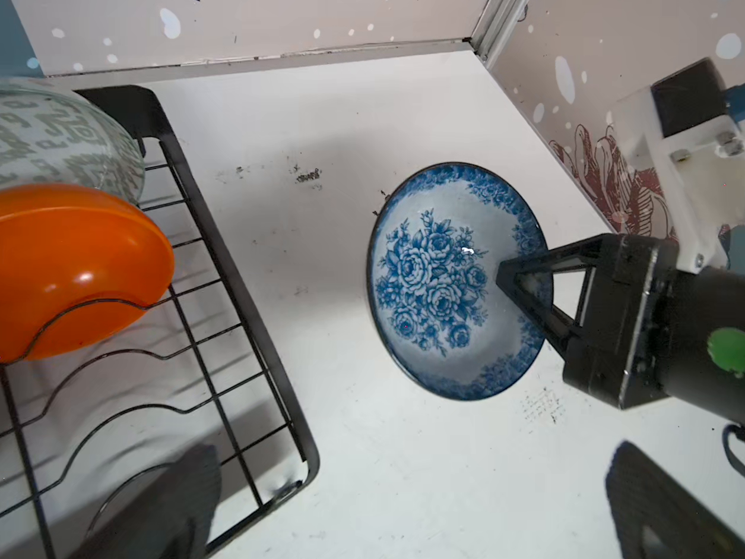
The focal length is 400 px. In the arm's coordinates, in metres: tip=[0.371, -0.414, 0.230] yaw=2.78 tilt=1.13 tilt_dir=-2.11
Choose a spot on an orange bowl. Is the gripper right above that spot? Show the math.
Orange bowl: pixel (27, 274)
Where the gripper would land: (294, 511)
Offset right in the picture ≈ -0.168 m
Offset up in the picture ≈ 0.096 m
Picture right, in the arm's axes = (cos(yaw), sin(yaw)) = (cos(2.78), sin(2.78)) = (-0.935, 0.354)
Picture up, in the arm's axes = (-sin(yaw), cos(yaw)) = (-0.354, -0.935)
Move = offset right · picture right + offset up · picture up = -0.168 · (-0.935, 0.354) + 0.096 · (-0.354, -0.935) = (0.123, -0.149) m
Goal = tip + move = (0.371, -0.414) + (0.123, -0.149) = (0.494, -0.563) m
Distance to move = √(0.123² + (-0.149)²) = 0.193 m
Lined up (within 0.02 m)? 0.193 ≥ 0.02, so no
